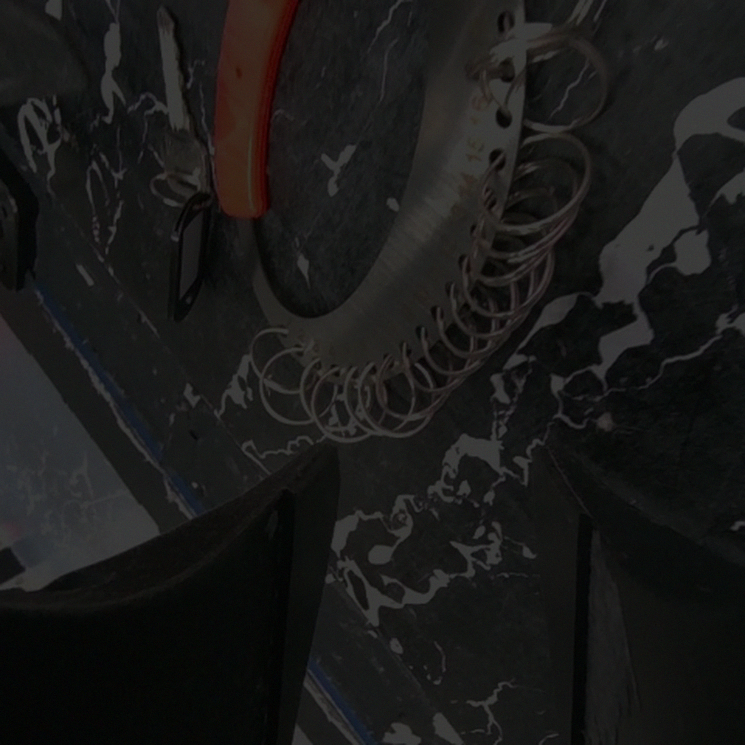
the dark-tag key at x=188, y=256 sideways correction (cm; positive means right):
-7.9
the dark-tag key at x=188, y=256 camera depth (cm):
21.1
